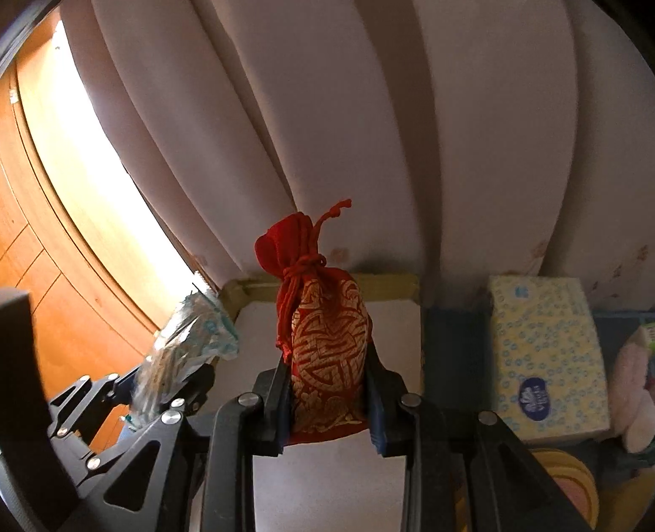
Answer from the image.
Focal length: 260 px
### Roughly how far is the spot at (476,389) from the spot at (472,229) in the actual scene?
about 0.115 m

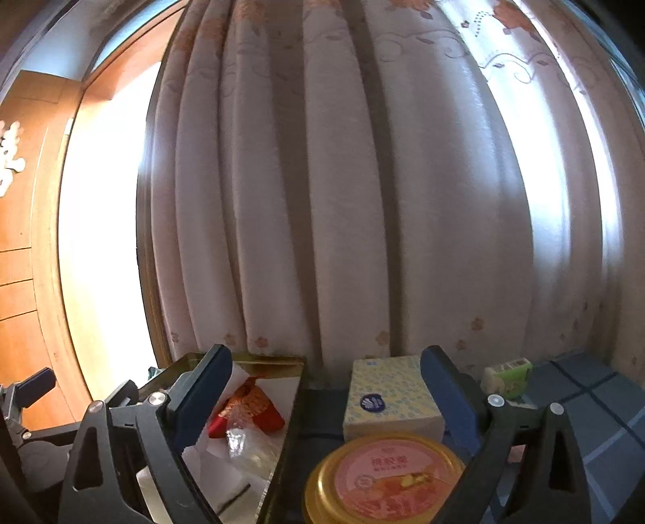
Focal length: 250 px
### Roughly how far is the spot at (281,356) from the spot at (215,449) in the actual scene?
about 0.158 m

